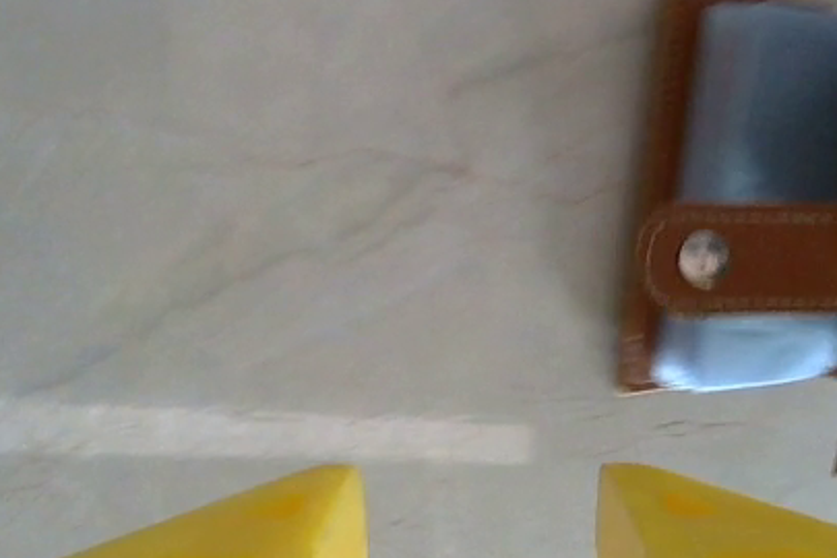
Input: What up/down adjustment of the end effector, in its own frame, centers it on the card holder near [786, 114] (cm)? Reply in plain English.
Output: About 0.5 cm up.
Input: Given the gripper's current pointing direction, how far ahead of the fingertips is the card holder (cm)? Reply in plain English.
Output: That'd be 11.5 cm.
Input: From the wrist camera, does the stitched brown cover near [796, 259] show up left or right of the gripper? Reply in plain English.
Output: Right, as far as I can tell.
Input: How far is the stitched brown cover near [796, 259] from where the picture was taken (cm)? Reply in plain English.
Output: Around 15.4 cm.
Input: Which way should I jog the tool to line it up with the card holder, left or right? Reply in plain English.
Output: Right, judging by the image.
